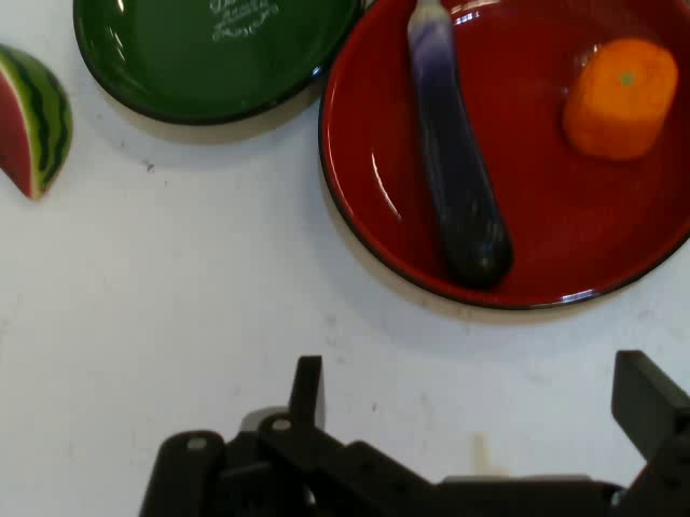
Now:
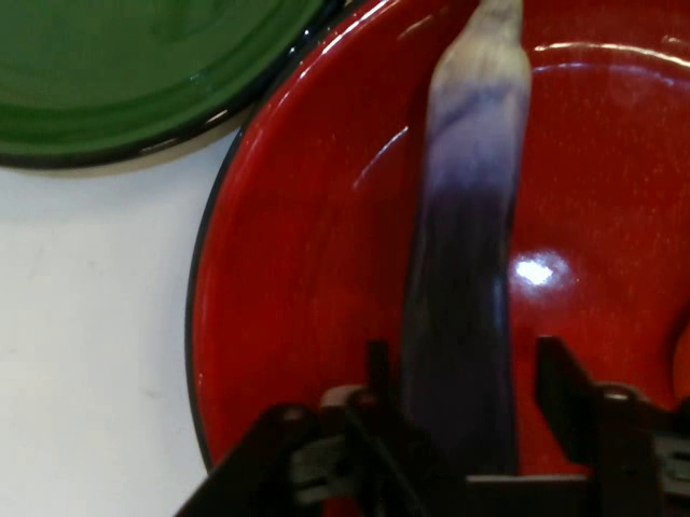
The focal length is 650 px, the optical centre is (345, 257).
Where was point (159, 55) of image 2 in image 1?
[277, 69]
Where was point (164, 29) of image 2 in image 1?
[278, 58]
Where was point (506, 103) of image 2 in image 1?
[440, 28]
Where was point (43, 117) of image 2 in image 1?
[230, 105]
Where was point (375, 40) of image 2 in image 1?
[377, 23]
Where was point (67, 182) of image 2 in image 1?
[243, 140]
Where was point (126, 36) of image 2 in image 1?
[260, 66]
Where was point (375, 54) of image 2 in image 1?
[379, 30]
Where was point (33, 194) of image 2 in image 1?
[227, 150]
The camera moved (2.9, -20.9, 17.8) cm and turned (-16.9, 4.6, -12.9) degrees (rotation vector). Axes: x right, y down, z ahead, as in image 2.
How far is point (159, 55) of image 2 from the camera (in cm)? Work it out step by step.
Same point in image 1: (277, 69)
Lens distortion: small
Corrected for the turn = (277, 69) rotated by (16.9, -4.6, 12.9) degrees = (284, -187)
Parallax in y = -187 - 55 = -242 px
Pixels from centre = -187 - 257 = -444 px
Depth = (focal length * move down - pixels from centre * move ahead) / parallax = (650 * (-20.9) - (-444) * 17.8) / (-242) = (-13585 - (-7903.2)) / (-242) = -5681.8 / (-242) = 23.5 cm
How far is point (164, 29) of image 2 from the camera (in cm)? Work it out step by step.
Same point in image 1: (278, 58)
Lens distortion: small
Corrected for the turn = (278, 58) rotated by (16.9, -4.6, 12.9) degrees = (288, -201)
Parallax in y = -201 - 29 = -230 px
Pixels from centre = -201 - 257 = -458 px
Depth = (focal length * move down - pixels from centre * move ahead) / parallax = (650 * (-20.9) - (-458) * 17.8) / (-230) = (-13585 - (-8152.4)) / (-230) = -5432.6 / (-230) = 23.6 cm
